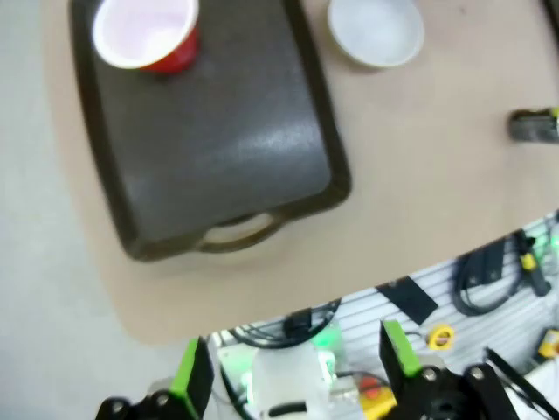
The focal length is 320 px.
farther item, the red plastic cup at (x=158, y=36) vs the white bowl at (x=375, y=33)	the white bowl
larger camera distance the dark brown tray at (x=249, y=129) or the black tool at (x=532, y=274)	the black tool
